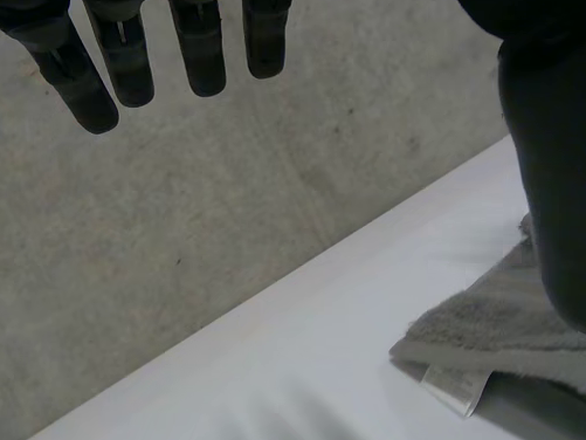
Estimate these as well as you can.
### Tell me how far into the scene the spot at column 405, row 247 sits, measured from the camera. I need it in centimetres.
53.0cm

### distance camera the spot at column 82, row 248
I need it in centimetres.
60.2cm

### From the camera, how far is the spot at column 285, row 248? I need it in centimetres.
69.3cm

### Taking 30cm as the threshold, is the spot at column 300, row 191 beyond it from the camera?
yes

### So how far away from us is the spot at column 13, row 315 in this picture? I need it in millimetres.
574mm

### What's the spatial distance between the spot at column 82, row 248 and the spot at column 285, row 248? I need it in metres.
0.285m

